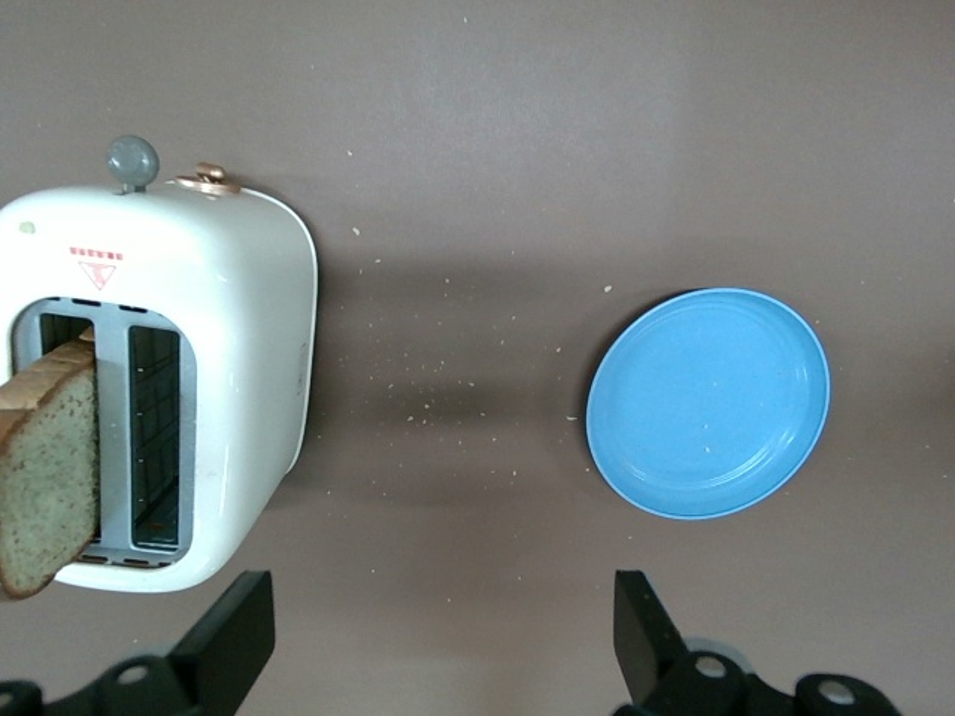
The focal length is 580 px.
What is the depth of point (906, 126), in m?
0.426
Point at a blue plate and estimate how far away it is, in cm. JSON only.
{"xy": [708, 406], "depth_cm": 47.9}
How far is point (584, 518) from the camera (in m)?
0.512
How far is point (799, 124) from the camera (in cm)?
42.2
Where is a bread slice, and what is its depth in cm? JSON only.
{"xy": [48, 402], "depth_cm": 26.1}
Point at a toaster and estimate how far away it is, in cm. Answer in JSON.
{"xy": [190, 272], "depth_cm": 27.5}
